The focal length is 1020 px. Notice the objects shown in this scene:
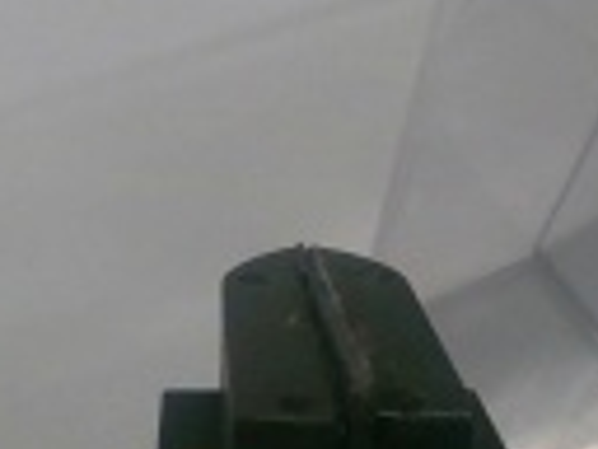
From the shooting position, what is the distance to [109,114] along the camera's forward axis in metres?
0.200

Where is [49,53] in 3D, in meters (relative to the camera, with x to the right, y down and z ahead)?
(-0.052, -0.035, 0.209)

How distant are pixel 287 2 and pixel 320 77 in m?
0.023

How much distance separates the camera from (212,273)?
0.179m

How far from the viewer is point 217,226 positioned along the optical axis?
186 millimetres

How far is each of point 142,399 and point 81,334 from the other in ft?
0.054

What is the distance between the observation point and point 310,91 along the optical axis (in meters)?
0.210

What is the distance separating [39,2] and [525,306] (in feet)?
0.390

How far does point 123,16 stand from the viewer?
0.218 m

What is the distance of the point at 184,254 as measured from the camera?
0.181 m

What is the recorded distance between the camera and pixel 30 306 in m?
0.171

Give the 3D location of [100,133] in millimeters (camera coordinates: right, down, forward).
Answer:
(-39, -17, 197)

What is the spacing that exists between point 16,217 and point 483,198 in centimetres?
8.7

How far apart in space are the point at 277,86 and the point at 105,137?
3.7 cm

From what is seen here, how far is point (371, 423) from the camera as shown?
80 mm

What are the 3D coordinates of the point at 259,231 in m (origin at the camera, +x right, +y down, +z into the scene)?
(-0.008, 0.002, 0.186)

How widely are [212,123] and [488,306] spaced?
6.3 cm

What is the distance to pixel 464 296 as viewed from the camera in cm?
18.4
